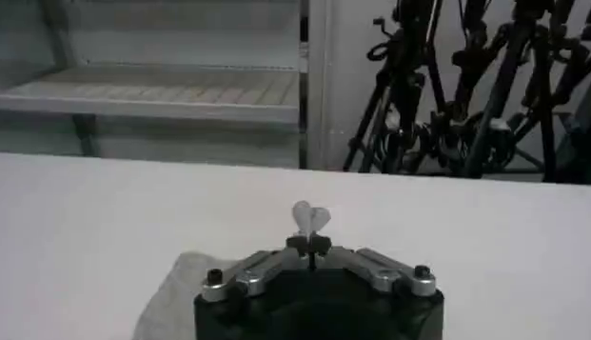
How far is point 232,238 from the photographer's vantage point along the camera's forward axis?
0.287 metres

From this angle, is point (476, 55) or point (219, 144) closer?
point (476, 55)

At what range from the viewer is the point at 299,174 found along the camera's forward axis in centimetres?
38.1

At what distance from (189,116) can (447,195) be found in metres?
0.655

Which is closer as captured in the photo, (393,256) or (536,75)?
(393,256)

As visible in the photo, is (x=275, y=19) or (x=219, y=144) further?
(x=219, y=144)

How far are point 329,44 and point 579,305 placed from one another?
3.374 feet

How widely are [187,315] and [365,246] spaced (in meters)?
0.153

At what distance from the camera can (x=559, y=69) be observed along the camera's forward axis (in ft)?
3.083

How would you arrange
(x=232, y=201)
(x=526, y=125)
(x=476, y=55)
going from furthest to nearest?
(x=526, y=125) > (x=476, y=55) > (x=232, y=201)

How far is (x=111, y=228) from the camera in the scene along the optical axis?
0.991 ft

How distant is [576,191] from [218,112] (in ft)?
2.272

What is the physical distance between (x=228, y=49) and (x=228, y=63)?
0.157ft

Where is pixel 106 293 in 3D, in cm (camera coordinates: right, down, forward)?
(-14.3, 9.3, 23.6)

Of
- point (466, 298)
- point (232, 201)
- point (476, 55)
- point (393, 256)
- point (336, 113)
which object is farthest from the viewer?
point (336, 113)

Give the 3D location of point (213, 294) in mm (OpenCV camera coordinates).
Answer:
(-35, 53, 134)

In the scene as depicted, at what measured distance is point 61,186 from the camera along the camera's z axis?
14.43 inches

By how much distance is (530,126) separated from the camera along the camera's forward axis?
0.979m

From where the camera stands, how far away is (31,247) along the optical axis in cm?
28.0

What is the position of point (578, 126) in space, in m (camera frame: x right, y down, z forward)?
(0.829, -0.128, 0.903)

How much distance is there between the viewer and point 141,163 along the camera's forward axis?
1.354ft

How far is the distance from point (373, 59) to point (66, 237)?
0.901 meters

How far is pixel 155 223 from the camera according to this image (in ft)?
1.006
